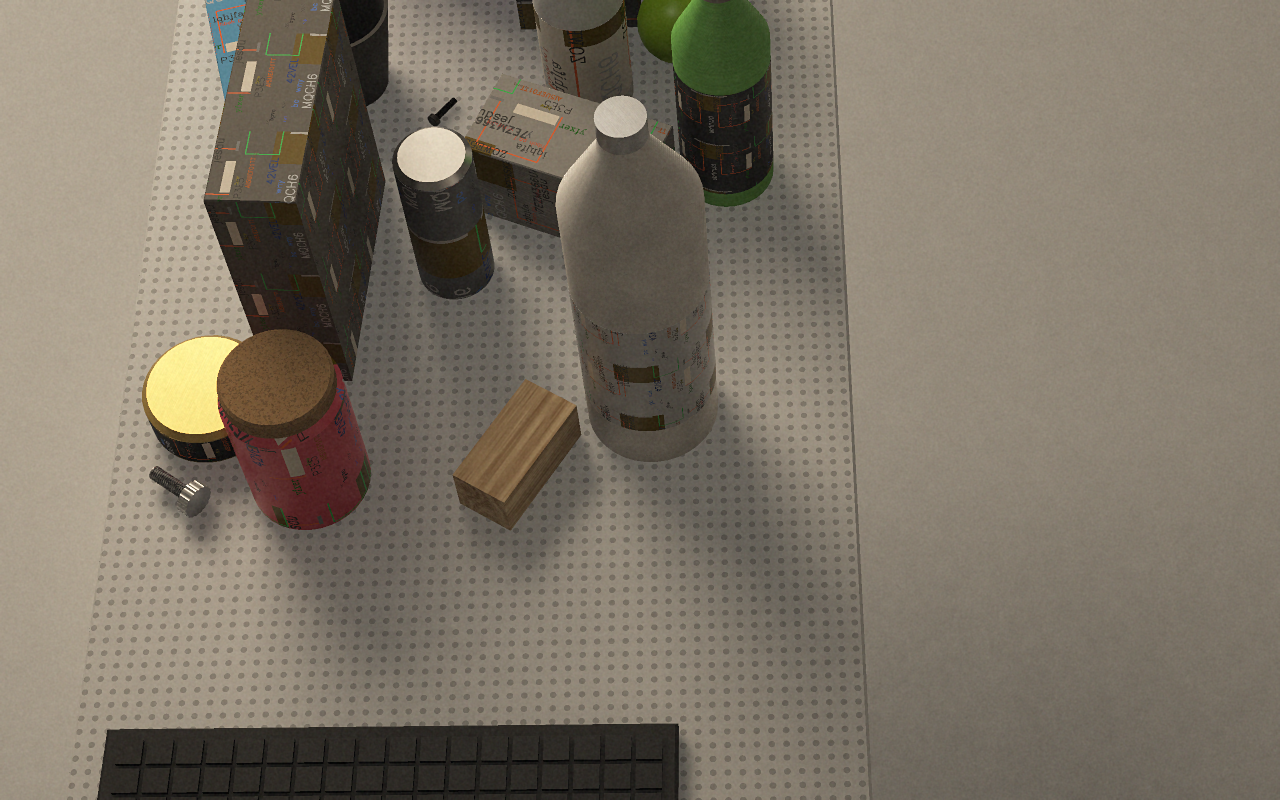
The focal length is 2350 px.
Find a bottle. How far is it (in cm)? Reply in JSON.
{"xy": [639, 288], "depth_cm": 138.8}
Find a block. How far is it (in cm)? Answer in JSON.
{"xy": [517, 454], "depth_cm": 152.7}
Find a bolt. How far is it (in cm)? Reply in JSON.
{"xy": [441, 112], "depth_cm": 172.1}
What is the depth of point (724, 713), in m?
1.463
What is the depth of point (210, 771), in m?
1.446
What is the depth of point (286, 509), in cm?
152.2
